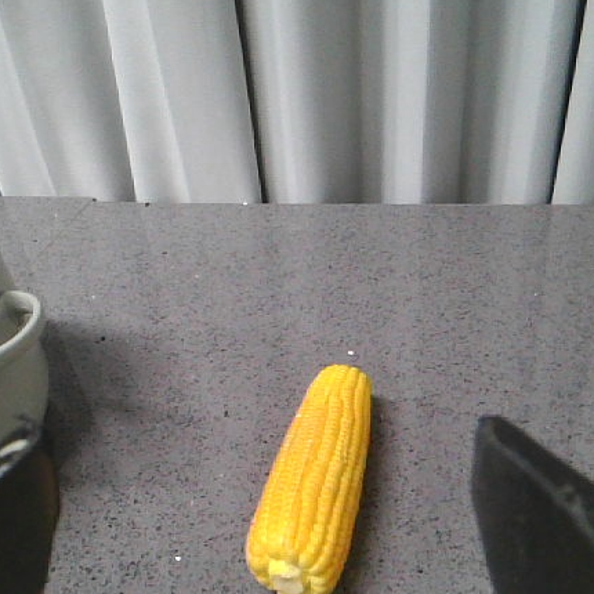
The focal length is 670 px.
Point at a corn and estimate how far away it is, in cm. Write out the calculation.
Position in the image: (305, 515)
Edge pixels: (272, 467), (359, 498)
Span in the image = √((359 - 272)² + (498 - 467)²) = 92 px
Actual span ≈ 5.0 cm
Depth = focal length × actual span / span in the image = 670 × 5.0 / 92 = 36.4 cm
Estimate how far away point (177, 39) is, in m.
0.651
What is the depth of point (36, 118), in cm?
74.8
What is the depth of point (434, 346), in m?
0.511
